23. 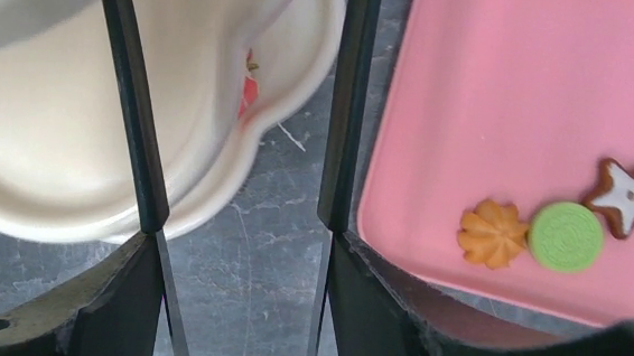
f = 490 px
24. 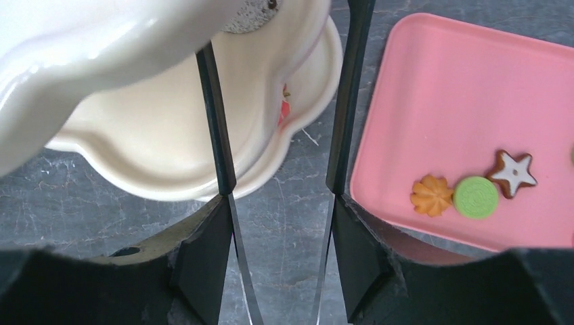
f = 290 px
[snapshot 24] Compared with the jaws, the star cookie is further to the right in the image.
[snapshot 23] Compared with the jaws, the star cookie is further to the right in the image.
